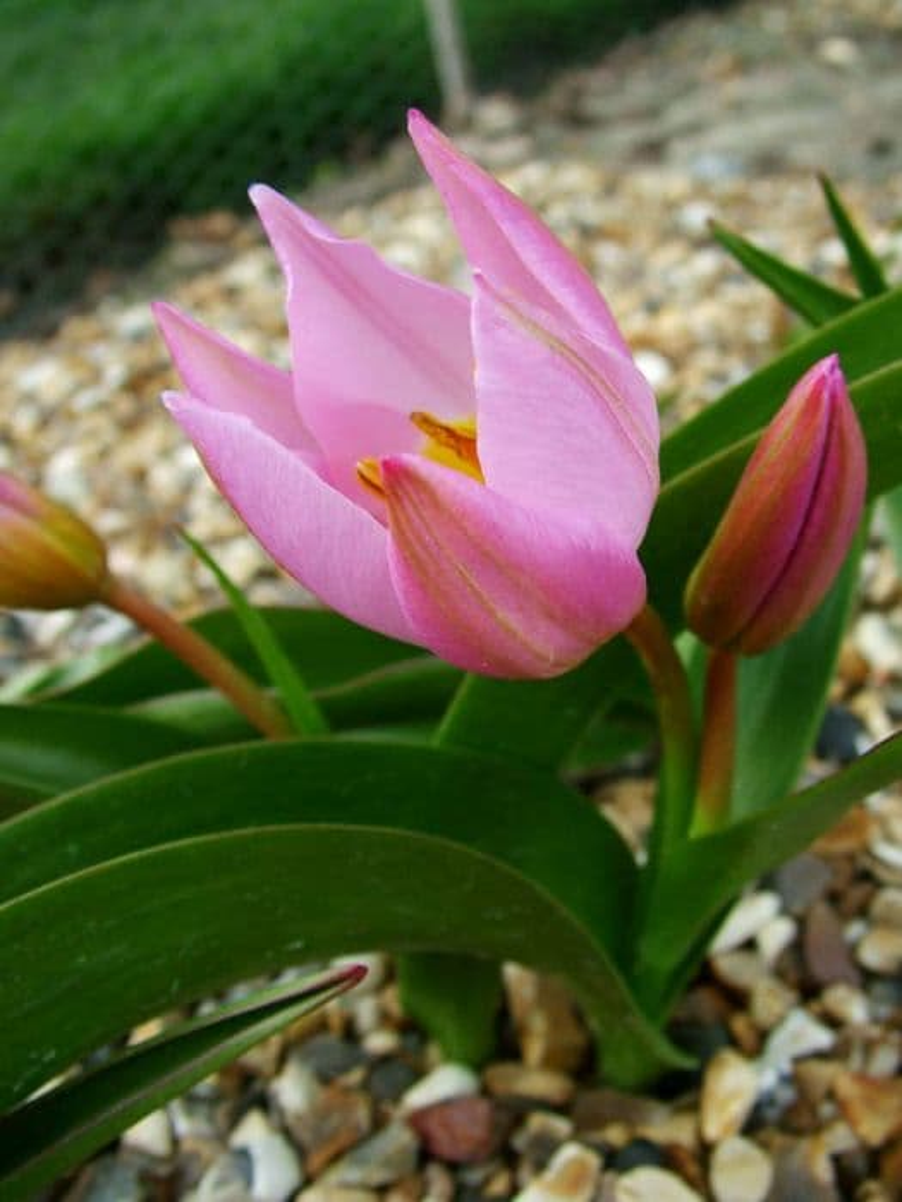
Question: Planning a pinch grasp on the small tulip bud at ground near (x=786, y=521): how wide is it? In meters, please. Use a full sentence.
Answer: The estimated width of the small tulip bud at ground near (x=786, y=521) is 0.013 meters.

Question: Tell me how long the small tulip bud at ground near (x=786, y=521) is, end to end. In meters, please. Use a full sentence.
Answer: The overall length of the small tulip bud at ground near (x=786, y=521) works out to 0.031 meters.

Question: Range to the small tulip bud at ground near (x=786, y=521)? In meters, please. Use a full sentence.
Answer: From the lens, the small tulip bud at ground near (x=786, y=521) is about 0.240 meters away.

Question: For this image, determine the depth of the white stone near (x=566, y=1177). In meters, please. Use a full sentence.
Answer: The white stone near (x=566, y=1177) lies at roughly 0.319 meters from the camera.

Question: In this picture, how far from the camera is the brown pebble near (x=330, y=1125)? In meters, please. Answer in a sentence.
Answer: The camera's distance to the brown pebble near (x=330, y=1125) comes out to 0.334 meters.

